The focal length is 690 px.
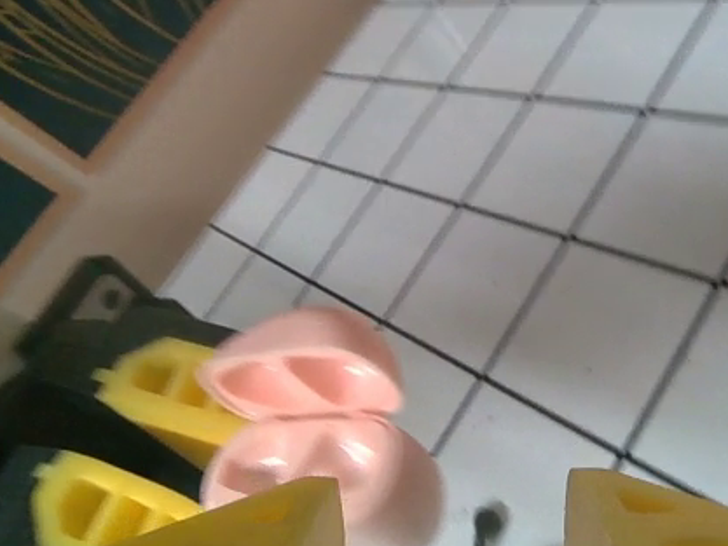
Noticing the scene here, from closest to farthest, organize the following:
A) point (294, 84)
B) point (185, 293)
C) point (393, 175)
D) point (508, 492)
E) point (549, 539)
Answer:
point (549, 539)
point (508, 492)
point (393, 175)
point (185, 293)
point (294, 84)

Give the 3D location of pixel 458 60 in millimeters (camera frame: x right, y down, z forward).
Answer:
(82, -185, 589)

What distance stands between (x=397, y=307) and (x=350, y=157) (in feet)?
0.633

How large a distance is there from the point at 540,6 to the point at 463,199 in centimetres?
19.5

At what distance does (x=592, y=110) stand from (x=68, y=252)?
0.533 meters

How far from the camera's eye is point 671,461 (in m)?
0.306

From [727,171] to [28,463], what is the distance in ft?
1.164

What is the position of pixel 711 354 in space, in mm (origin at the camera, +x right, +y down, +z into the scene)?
(168, 40, 318)

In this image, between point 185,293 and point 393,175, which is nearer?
point 393,175

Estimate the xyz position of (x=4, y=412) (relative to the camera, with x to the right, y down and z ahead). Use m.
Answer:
(-0.084, 0.033, 0.172)

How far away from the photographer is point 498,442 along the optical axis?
1.219ft

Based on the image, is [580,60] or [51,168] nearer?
[580,60]

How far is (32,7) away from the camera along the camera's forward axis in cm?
65.4

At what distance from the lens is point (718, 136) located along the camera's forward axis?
0.378m

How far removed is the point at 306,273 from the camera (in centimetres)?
57.0

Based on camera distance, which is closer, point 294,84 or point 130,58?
point 130,58

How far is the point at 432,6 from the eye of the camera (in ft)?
2.193

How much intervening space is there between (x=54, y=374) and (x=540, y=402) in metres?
0.260

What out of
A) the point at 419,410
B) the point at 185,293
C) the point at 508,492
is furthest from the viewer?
the point at 185,293

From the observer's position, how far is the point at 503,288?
42.5 cm

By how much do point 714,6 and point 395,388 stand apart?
1.412 feet

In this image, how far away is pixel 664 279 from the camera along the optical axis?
35.5cm

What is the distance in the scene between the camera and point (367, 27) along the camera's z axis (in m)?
0.733
